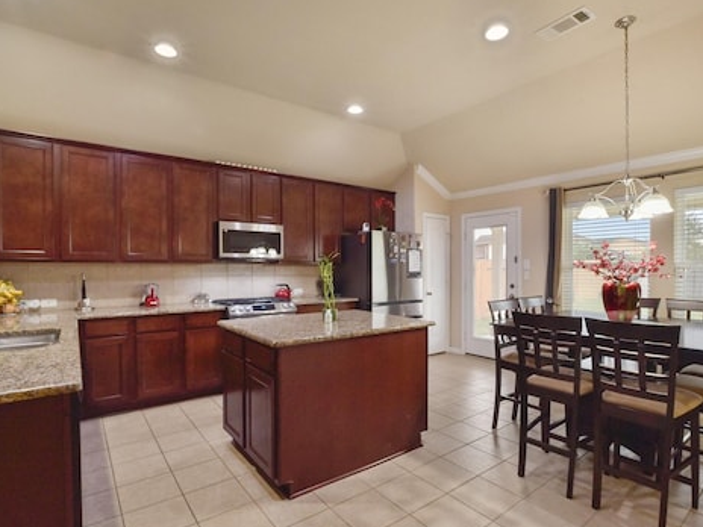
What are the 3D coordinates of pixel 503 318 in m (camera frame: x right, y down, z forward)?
(1.45, 0.52, 3.73)

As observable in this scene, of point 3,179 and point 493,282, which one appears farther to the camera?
point 493,282

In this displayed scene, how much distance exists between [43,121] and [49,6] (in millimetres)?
1236

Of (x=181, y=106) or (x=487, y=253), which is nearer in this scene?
(x=181, y=106)

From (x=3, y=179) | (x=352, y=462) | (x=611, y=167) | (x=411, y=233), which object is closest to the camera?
(x=352, y=462)

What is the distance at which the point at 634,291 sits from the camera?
287 cm

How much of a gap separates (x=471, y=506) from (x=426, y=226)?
379 cm

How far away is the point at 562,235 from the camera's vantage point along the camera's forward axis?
176 inches

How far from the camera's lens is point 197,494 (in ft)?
7.47

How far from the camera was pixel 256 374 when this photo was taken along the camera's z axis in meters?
2.36

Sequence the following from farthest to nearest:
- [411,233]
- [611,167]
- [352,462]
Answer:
[411,233] > [611,167] > [352,462]

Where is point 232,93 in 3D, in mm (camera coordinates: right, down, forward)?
(-1095, -1576, 3607)

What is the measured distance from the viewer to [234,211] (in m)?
4.31

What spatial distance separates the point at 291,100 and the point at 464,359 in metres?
3.86

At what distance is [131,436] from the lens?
3018mm

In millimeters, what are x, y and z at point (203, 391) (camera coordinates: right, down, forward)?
(-1431, 1240, 3859)

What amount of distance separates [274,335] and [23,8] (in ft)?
8.60

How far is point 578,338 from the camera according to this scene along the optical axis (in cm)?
221

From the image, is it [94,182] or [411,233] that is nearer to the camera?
[94,182]

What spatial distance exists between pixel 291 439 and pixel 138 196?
2844 millimetres

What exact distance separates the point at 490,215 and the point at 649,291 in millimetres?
1951

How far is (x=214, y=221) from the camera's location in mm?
4179

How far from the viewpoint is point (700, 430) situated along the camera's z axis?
7.50ft
